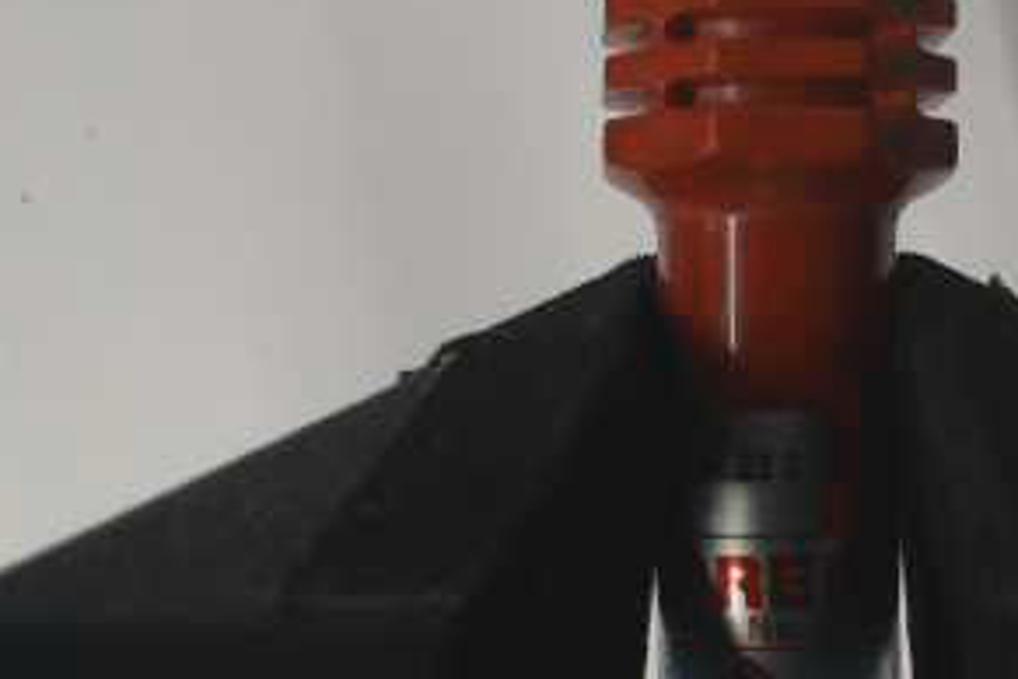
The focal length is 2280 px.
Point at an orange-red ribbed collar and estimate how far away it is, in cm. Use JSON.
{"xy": [778, 8], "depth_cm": 14.4}
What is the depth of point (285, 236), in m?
0.213
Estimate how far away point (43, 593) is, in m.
0.084
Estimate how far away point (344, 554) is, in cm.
9.1
